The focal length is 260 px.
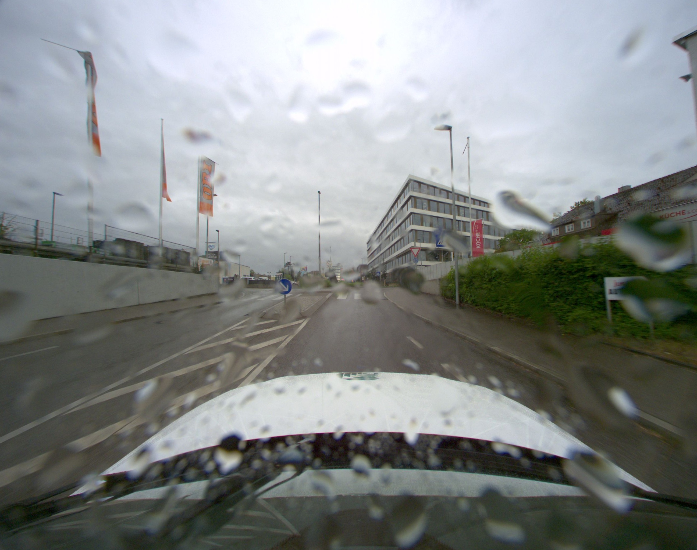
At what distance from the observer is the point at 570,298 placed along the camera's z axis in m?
5.84

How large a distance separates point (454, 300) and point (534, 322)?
513cm

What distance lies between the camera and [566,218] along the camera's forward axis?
3299cm

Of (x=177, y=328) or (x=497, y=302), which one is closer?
(x=177, y=328)

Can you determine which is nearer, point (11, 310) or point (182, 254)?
point (11, 310)

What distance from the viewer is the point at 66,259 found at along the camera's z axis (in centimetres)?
982

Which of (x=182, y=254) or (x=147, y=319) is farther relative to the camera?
(x=182, y=254)

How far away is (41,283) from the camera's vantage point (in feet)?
27.3

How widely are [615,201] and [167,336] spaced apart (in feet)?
133

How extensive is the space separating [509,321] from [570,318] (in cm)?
196

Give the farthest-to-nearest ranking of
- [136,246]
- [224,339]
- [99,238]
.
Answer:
[136,246]
[99,238]
[224,339]

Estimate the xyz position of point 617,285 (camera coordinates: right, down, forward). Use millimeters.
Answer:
(5325, 238, 5255)

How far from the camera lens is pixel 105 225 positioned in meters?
11.5

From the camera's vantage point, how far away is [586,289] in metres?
5.63

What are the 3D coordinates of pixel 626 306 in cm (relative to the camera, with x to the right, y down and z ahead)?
(559, 66, 534)

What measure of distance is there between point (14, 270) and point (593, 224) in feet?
120

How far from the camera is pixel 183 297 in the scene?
51.4ft

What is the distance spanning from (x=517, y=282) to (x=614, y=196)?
34.6m

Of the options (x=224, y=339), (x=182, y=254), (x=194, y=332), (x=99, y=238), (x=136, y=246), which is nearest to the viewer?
(x=224, y=339)

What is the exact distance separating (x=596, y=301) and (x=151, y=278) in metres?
17.2

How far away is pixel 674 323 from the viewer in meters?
5.10

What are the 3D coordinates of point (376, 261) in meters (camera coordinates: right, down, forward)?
(4.59, -2.29, 52.81)

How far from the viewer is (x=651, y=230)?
603 cm
